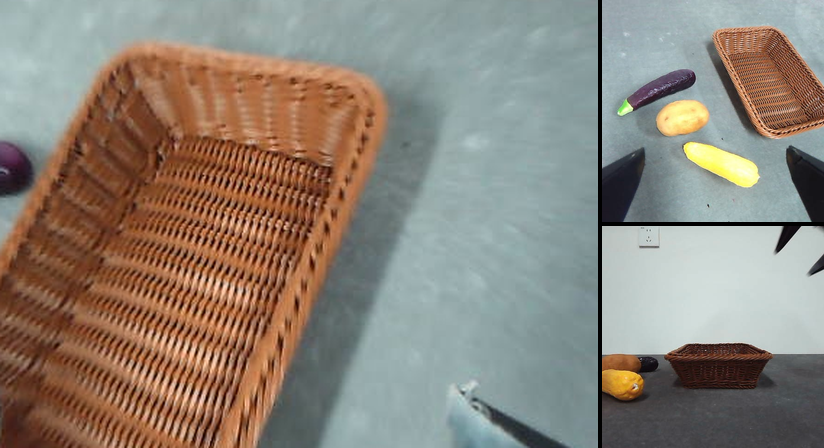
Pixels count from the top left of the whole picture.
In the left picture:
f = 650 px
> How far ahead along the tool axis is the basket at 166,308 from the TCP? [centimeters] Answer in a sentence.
The along-axis distance from the fingertips to the basket at 166,308 works out to 24.8 centimeters.
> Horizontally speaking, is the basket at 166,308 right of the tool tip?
no
